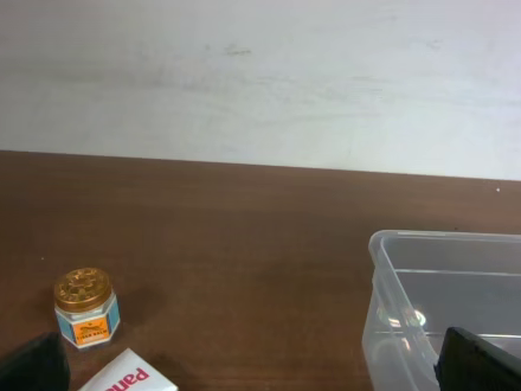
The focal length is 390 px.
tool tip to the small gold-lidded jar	220 millimeters
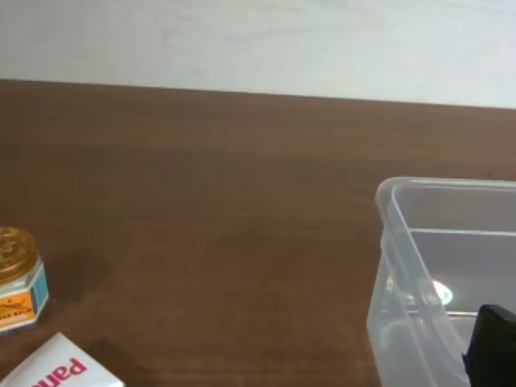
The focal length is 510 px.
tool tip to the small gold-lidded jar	217 millimeters
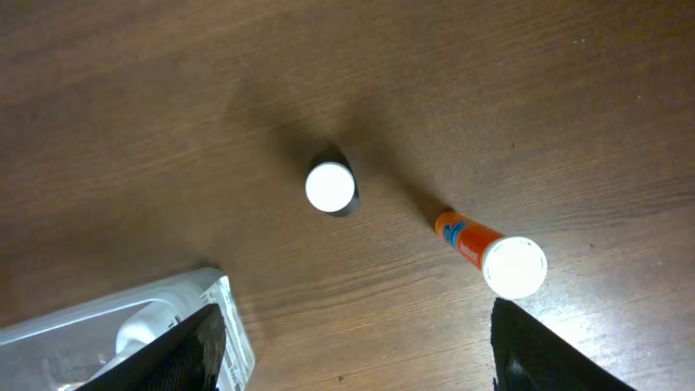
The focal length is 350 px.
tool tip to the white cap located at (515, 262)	136 millimeters
